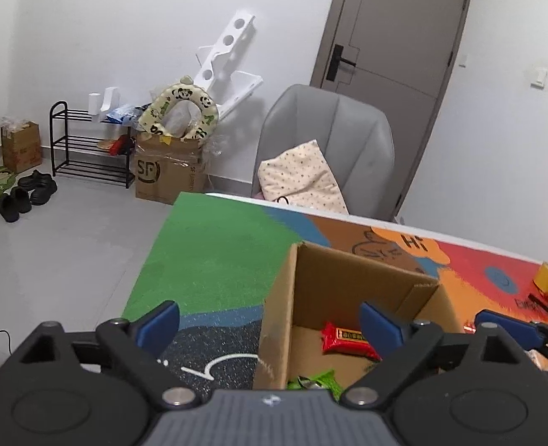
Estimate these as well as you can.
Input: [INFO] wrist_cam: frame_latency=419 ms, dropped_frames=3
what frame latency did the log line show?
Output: 419 ms
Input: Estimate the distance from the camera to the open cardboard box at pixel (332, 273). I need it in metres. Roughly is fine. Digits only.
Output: 0.28
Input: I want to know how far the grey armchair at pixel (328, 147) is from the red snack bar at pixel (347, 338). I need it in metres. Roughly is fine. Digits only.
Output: 0.90
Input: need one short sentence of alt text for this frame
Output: A gripper reaches toward a table in a room with a grey chair and a door behind.
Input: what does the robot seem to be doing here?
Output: packing or unpacking a box
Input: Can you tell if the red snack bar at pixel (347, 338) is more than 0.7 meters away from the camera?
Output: nope
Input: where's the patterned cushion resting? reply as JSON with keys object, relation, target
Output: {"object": "patterned cushion", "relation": "on", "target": "grey chair"}
